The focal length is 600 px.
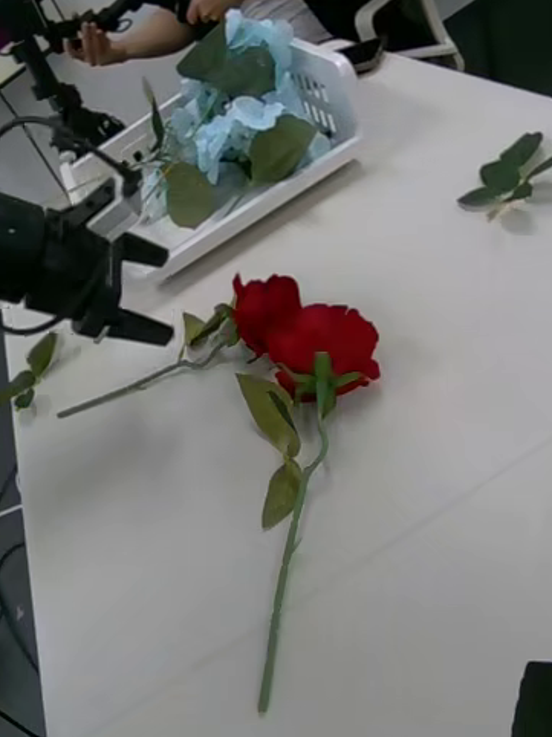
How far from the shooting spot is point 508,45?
7.806 feet

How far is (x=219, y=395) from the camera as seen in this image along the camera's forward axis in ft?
1.948

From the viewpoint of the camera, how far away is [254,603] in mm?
434

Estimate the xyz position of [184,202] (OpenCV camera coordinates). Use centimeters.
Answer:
(-12.8, -23.0, 83.2)

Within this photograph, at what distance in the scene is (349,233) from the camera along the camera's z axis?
27.00 inches

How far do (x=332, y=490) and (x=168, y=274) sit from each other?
1.273 feet

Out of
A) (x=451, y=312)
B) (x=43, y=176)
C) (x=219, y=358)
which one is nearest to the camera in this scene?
(x=451, y=312)

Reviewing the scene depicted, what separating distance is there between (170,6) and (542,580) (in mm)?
1228

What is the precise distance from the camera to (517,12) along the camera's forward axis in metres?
2.500

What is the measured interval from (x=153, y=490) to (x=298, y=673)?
221mm

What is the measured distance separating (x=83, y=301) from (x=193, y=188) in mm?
377

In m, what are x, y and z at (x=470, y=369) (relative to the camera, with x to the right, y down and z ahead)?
(0.157, 0.001, 0.497)

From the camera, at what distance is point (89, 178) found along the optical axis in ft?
2.880

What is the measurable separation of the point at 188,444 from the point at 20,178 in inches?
81.83

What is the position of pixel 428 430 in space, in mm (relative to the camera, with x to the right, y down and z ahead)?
(118, 48, 474)

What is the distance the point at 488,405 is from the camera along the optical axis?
467 mm

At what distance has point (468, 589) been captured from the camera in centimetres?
38.4

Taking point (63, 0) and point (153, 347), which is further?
point (63, 0)

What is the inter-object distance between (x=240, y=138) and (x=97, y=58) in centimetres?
57.9

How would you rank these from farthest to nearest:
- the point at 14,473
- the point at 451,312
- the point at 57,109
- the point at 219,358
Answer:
the point at 14,473 → the point at 57,109 → the point at 219,358 → the point at 451,312

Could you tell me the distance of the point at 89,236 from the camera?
1.613ft

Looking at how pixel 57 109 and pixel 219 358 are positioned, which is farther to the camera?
pixel 57 109

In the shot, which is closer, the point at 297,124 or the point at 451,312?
the point at 451,312
